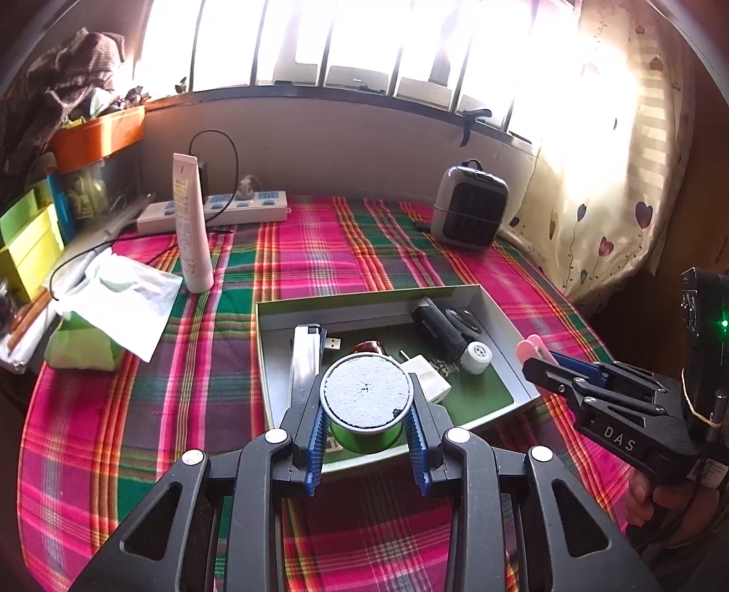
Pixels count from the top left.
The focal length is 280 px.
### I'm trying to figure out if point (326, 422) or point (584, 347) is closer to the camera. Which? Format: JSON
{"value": "point (326, 422)"}

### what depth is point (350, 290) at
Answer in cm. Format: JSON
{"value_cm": 31.3}

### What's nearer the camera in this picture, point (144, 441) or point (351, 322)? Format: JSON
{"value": "point (144, 441)"}

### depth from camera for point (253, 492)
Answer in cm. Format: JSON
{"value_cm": 5.4}

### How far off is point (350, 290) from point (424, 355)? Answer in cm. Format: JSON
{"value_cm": 11.1}

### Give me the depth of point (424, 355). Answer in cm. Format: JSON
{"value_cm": 25.8}

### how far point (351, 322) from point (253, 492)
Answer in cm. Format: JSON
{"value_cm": 21.7}

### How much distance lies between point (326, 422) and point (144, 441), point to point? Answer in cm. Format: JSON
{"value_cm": 16.7}

